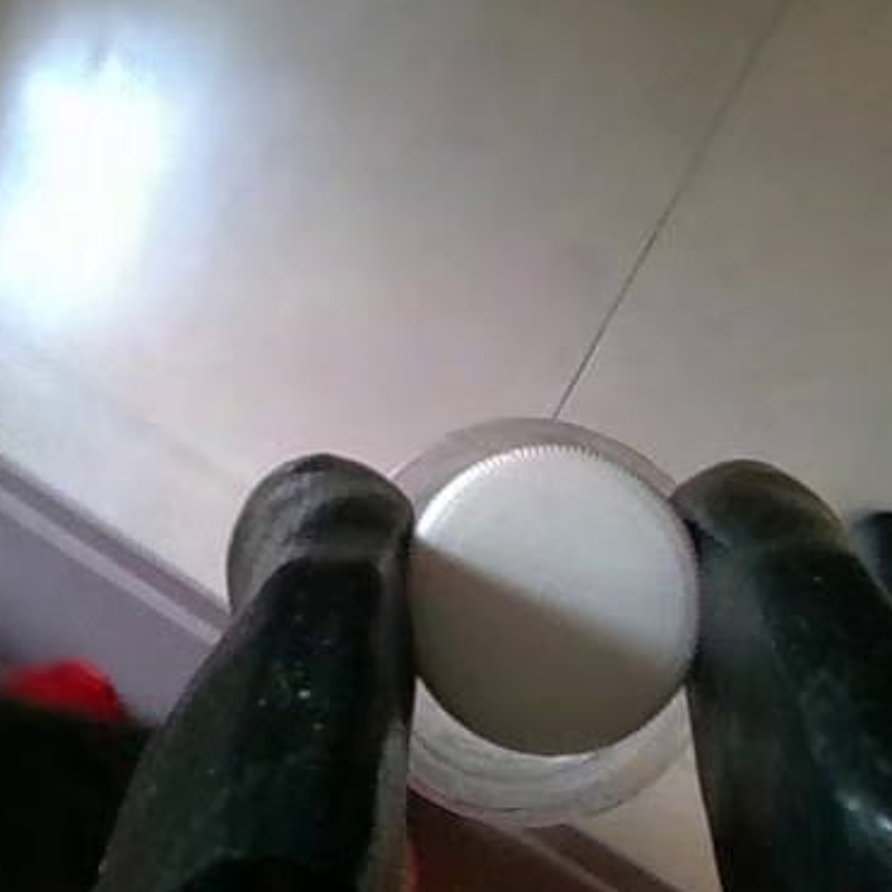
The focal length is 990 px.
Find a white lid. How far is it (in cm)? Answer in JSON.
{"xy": [551, 568], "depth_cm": 8.7}
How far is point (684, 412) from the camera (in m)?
0.668
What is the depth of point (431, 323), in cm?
71.0
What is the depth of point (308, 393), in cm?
74.3
